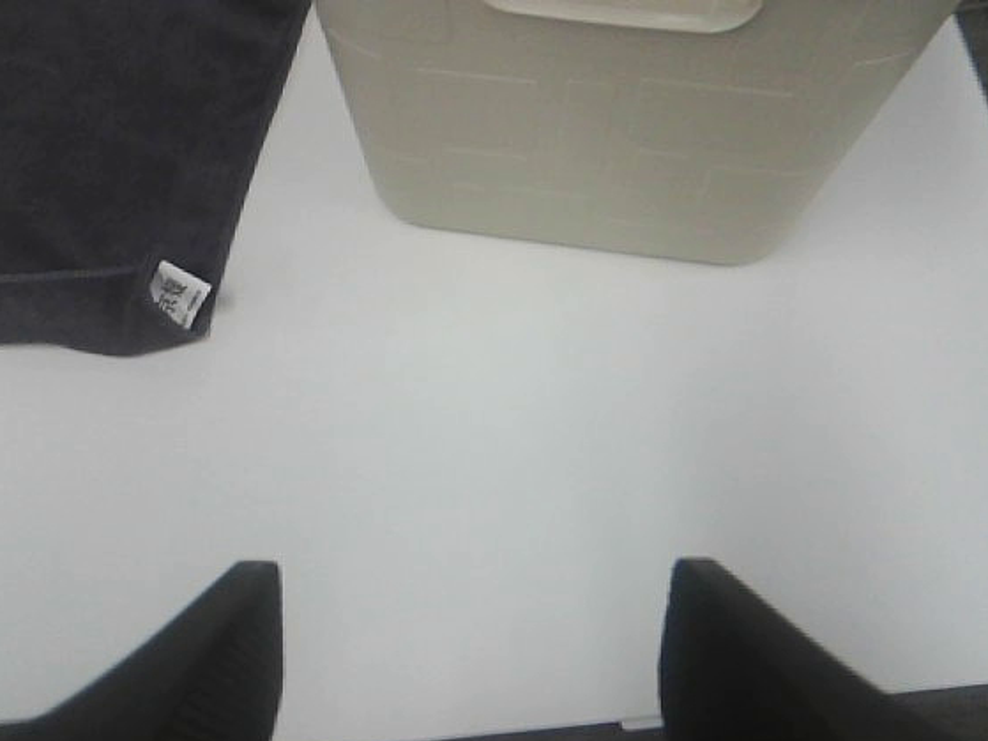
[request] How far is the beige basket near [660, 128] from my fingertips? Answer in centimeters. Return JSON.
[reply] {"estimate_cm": 27}
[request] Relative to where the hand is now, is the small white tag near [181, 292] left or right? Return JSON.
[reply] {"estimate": "left"}
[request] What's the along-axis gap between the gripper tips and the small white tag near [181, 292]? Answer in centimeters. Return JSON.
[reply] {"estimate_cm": 32}
